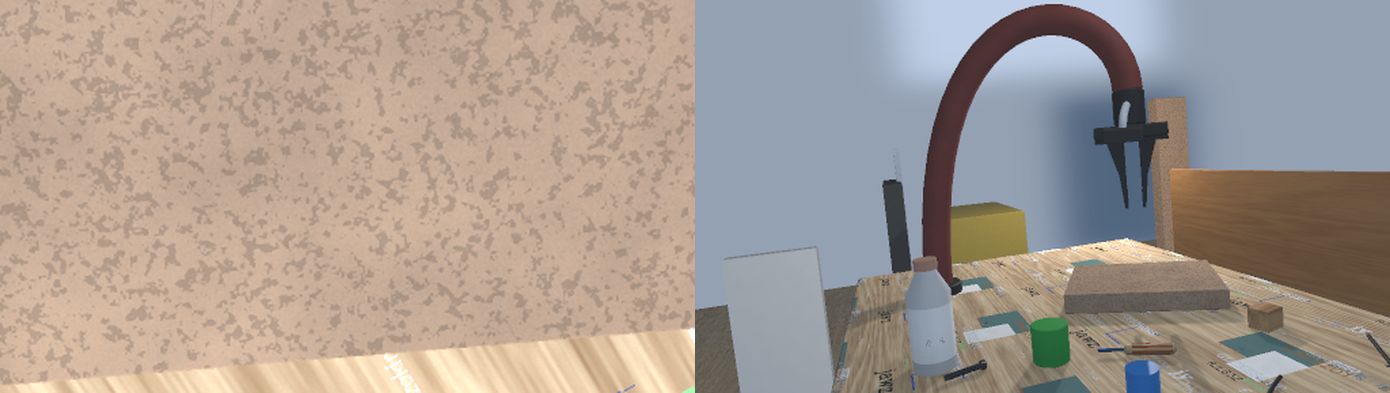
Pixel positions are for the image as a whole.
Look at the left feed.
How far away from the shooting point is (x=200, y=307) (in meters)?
0.245

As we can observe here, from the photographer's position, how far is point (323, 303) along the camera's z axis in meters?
0.249

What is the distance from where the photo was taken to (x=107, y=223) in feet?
0.778

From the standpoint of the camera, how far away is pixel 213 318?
0.808ft

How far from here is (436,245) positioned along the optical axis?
24.8 centimetres

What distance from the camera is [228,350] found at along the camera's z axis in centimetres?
24.9

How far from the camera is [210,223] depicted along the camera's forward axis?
0.240 meters

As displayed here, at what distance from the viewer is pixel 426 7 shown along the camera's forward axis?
0.234 meters
